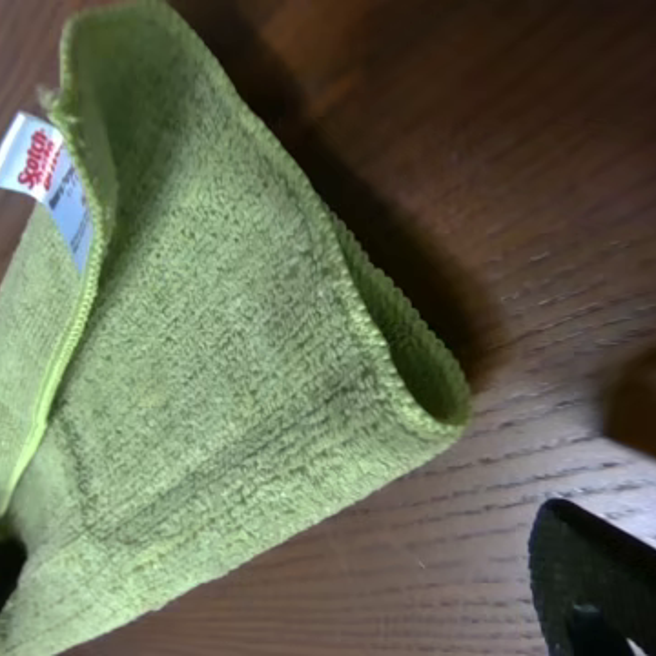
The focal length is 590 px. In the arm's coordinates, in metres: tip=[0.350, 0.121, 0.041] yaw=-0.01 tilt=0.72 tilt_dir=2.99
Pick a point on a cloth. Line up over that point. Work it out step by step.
Cloth: pixel (214, 381)
Going straight down, the gripper lands at: (361, 455)
Error right in the image ≈ -0.047 m
Error up in the image ≈ 0.000 m
Image right, in the arm's axes = (cos(yaw), sin(yaw)) = (cos(-0.01), sin(-0.01)) = (1.000, -0.010)
Image up, in the arm's axes = (-sin(yaw), cos(yaw)) = (0.010, 1.000)
Move = error right × image right + error up × image up = -0.047 × (1.000, -0.010) + 0.000 × (0.010, 1.000) = (-0.047, 0.000) m
Target = tip + move = (0.350, 0.121) + (-0.047, 0.000) = (0.303, 0.121) m
Length of the move = √((-0.047)² + 0.000²) = 0.047 m
Lined up to begin with (within 0.02 m)? 0.047 ≥ 0.02, so no
